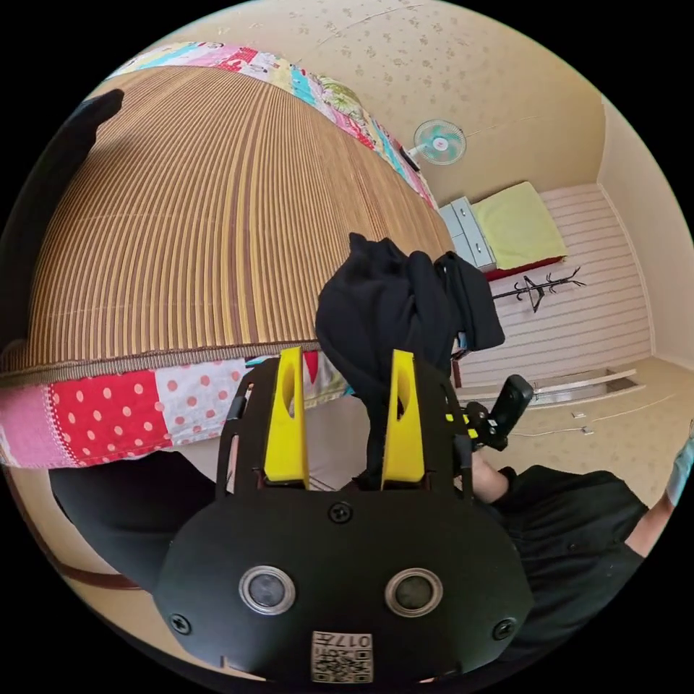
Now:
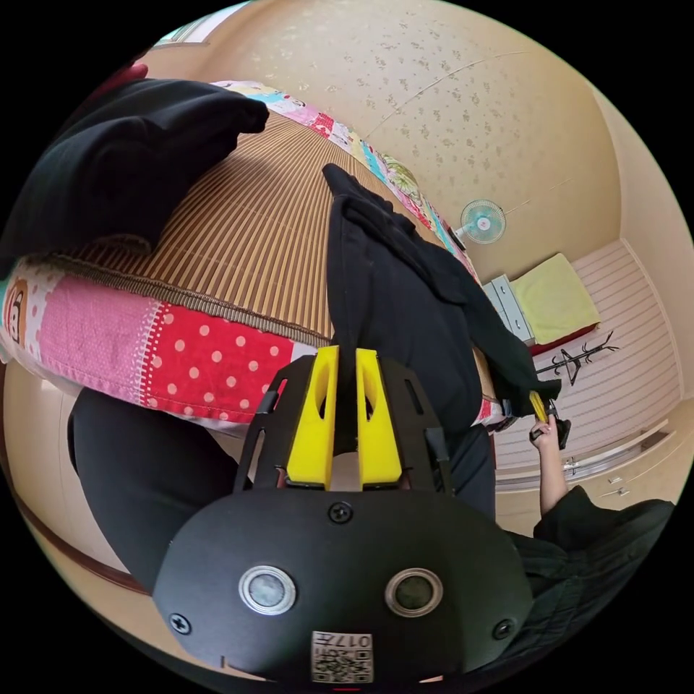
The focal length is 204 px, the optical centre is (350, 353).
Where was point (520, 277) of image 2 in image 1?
[482, 200]
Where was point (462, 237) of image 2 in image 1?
[415, 157]
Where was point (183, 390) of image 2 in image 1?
[93, 451]
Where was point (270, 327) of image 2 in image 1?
[126, 368]
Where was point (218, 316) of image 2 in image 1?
[83, 378]
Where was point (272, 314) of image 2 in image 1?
[125, 352]
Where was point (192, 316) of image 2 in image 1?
[67, 389]
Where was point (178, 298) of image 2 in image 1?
[53, 377]
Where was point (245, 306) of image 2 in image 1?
[99, 355]
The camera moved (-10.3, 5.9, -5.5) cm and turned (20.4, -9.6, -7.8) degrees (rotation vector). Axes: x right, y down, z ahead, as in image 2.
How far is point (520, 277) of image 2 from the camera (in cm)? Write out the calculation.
Match in image 1: (482, 200)
Lens distortion: too large to triangulate
Estimated depth ≈ 223.7 cm
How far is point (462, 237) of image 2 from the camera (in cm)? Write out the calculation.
Match in image 1: (415, 157)
Lens distortion: too large to triangulate
Estimated depth ≈ 168.9 cm
